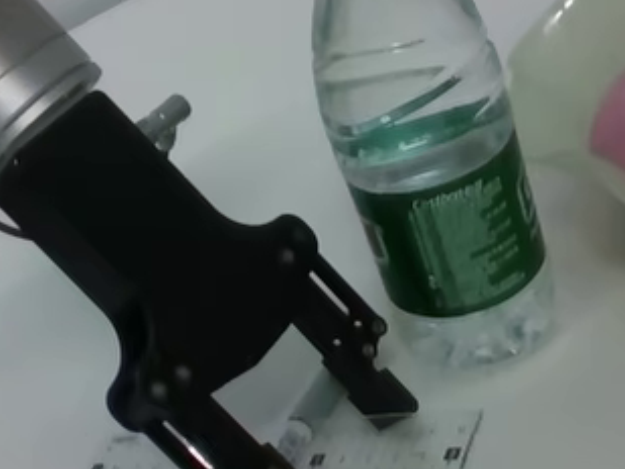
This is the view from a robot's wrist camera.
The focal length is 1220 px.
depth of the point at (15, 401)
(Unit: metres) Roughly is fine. Approximately 0.51m
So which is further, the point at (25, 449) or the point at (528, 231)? The point at (25, 449)
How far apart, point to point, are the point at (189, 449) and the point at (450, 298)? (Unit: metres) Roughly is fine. Approximately 0.11m
